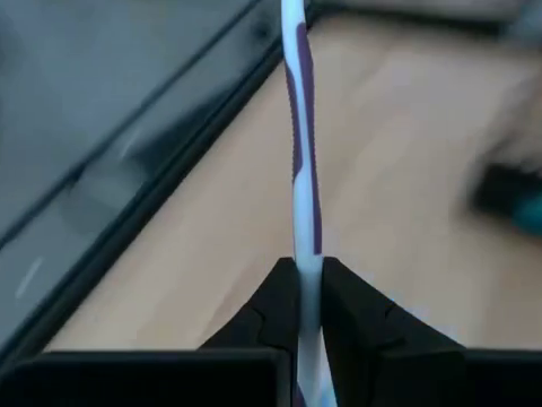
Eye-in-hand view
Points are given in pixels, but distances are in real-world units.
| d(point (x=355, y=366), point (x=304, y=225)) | 3 cm |
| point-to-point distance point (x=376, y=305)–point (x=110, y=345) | 28 cm |
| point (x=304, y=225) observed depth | 9 cm |
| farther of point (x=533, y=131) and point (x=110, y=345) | point (x=533, y=131) |
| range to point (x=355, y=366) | 7 cm |
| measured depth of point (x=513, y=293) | 28 cm |
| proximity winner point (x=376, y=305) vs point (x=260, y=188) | point (x=376, y=305) |
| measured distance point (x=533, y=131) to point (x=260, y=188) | 29 cm |
